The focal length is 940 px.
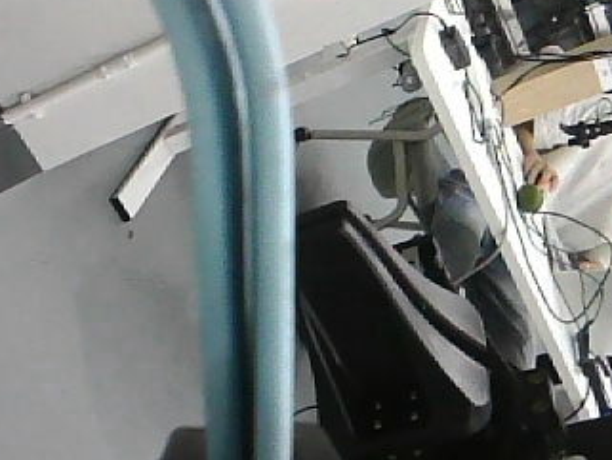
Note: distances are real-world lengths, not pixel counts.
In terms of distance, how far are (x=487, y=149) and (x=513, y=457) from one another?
162.0cm

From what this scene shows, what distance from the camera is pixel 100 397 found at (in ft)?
5.656

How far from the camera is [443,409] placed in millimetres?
276

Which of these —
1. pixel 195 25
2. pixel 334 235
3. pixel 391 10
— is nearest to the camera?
pixel 195 25

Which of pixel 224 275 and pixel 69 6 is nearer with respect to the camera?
pixel 224 275

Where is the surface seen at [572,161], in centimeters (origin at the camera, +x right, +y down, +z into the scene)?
(65.2, -16.7, 236.1)

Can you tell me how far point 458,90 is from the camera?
5.892ft

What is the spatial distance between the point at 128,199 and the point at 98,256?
7.33 inches

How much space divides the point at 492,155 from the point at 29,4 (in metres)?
0.952

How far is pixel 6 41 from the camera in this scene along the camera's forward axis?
143.8cm

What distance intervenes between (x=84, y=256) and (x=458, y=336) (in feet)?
5.246

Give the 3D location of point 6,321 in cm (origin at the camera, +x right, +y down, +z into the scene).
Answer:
(-49.9, 15.3, 154.9)

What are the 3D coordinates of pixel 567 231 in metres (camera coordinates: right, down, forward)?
(0.630, 0.006, 2.325)

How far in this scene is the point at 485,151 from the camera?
1854 millimetres

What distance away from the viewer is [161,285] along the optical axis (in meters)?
2.046

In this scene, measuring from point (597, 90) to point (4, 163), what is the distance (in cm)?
128.7

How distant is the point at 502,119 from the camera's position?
213.3 centimetres

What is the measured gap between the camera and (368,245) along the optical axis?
0.889 feet

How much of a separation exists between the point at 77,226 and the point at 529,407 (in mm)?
1618

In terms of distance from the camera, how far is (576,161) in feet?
7.756

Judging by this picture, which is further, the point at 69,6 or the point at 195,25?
the point at 69,6

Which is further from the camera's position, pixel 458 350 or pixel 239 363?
pixel 458 350

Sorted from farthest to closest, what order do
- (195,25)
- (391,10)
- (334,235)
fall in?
(391,10), (334,235), (195,25)
